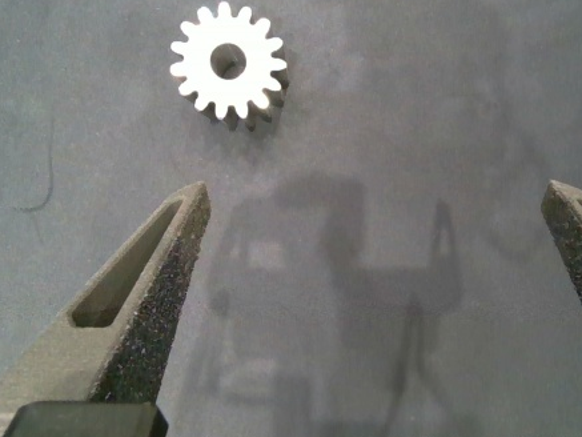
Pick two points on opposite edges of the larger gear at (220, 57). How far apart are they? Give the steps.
Actual size ≈ 4.6 cm
Endpoints: (188, 40), (282, 90)
Size in the image = sqrt((282 - 188)^2 + (90 - 40)^2) = 106 px
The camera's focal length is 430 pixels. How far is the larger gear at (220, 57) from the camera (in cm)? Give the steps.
Distance from the camera = focal length * actual size / size in the image = 430 * 4.6 / 106 = 18.7 cm
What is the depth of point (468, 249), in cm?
23.5
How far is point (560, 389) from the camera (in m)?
0.243
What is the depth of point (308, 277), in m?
0.229
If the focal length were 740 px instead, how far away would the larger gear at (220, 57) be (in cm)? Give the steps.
Distance from the camera = focal length * actual size / size in the image = 740 * 4.6 / 106 = 32.1 cm
